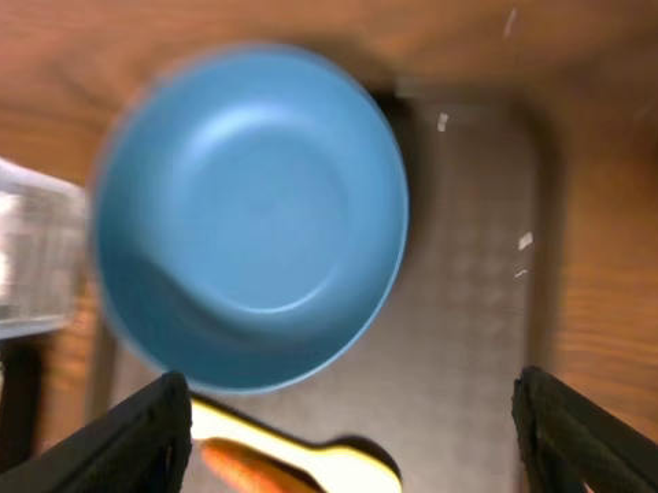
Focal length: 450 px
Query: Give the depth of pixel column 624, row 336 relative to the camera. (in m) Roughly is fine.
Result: 0.23 metres
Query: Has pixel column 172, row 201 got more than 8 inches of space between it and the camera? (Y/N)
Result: Y
